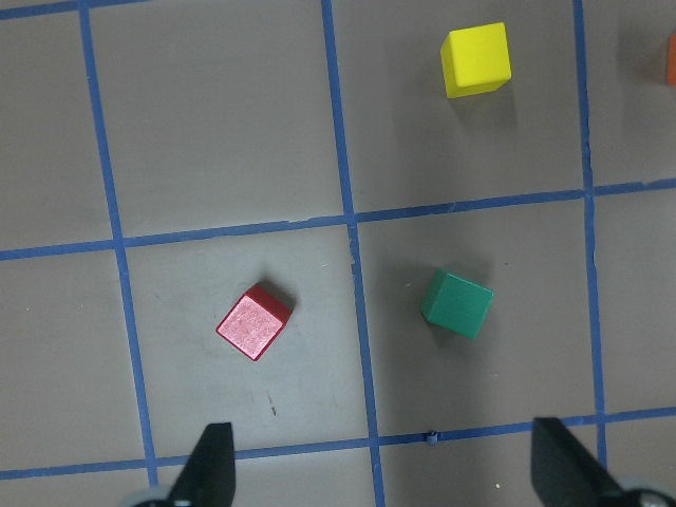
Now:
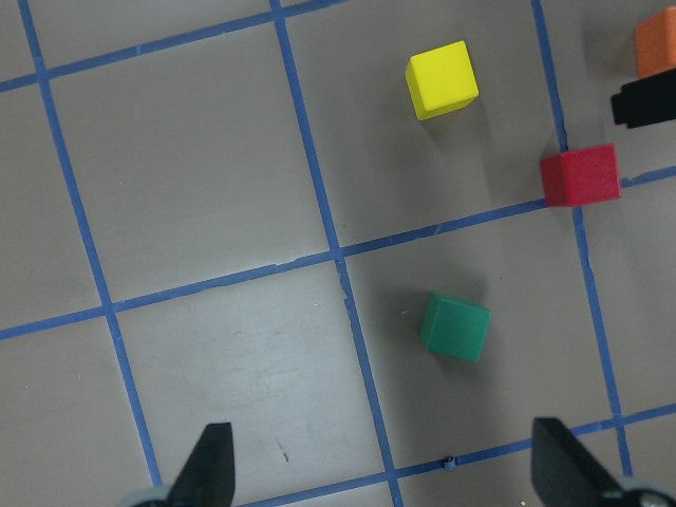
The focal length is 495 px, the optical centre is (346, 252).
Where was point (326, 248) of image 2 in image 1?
[341, 212]
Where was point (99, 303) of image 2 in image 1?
[110, 236]
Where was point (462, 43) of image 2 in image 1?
[501, 25]
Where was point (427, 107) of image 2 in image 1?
[459, 83]
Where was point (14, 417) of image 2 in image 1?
[12, 338]
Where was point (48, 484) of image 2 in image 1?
[36, 408]
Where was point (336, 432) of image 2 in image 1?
[325, 393]
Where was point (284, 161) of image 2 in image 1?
[311, 120]
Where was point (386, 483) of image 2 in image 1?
[367, 449]
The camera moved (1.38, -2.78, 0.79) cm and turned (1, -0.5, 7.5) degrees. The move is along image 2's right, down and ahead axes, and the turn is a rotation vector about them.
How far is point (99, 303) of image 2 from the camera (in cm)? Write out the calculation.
In image 1: (110, 236)
Lens distortion: small
With the camera's turn undone = (110, 236) rotated by (-1, 0.5, -7.5) degrees = (116, 275)
Shift in y = 275 − 303 = -28 px
Pixels from centre = 275 − 252 = 23 px
Depth = (focal length × move down − pixels from centre × move ahead) / shift = (495 × (-2.78) − 23 × 0.79) / (-28) = (-1376.1 − 18.17) / (-28) = -1394.27 / (-28) = 49.8 cm
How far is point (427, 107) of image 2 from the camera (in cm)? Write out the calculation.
In image 1: (459, 83)
Lens distortion: small
With the camera's turn undone = (459, 83) rotated by (-1, 0.5, -7.5) degrees = (440, 79)
Shift in y = 79 − 107 = -28 px
Pixels from centre = 79 − 252 = -173 px
Depth = (focal length × move down − pixels from centre × move ahead) / shift = (495 × (-2.78) − (-173) × 0.79) / (-28) = (-1376.1 − (-136.67)) / (-28) = -1239.43 / (-28) = 44.3 cm
